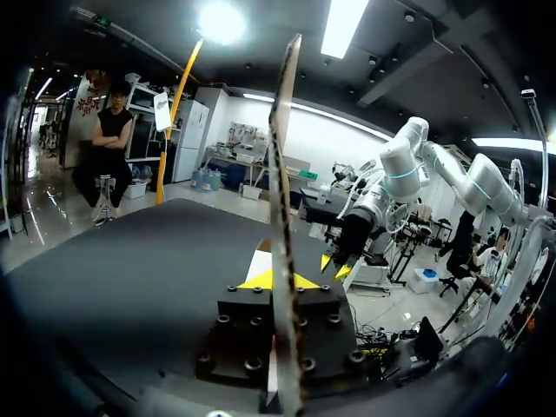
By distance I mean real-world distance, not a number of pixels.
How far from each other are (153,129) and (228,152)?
6.706 ft

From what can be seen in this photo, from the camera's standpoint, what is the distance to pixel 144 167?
2.53m

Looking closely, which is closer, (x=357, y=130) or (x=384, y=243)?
(x=384, y=243)

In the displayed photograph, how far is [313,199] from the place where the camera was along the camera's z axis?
1574 millimetres

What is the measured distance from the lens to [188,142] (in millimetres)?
3602

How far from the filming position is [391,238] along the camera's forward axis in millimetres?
1747

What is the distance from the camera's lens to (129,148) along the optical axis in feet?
6.73

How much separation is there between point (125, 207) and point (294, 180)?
3.64 meters

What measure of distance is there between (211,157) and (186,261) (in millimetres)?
4503

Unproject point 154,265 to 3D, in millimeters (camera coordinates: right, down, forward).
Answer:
(-266, 131, 308)

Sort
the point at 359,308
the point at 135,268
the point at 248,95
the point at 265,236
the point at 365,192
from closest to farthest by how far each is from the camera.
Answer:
1. the point at 135,268
2. the point at 365,192
3. the point at 265,236
4. the point at 359,308
5. the point at 248,95

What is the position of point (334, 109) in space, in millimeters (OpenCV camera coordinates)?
(1429, -2430, 4150)

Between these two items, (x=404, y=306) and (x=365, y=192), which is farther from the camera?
(x=404, y=306)

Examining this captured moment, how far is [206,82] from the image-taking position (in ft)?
13.51

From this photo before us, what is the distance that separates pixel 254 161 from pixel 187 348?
14.759 ft

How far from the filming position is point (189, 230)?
1.652ft

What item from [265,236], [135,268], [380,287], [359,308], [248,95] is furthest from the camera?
[248,95]

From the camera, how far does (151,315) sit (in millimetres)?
195

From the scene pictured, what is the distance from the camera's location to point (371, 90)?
9.481 ft

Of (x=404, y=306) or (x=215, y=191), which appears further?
(x=215, y=191)

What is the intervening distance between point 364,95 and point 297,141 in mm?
2149

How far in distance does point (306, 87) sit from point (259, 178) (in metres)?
2.71

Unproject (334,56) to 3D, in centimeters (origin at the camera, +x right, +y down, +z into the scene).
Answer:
(66.6, -178.1, 160.1)
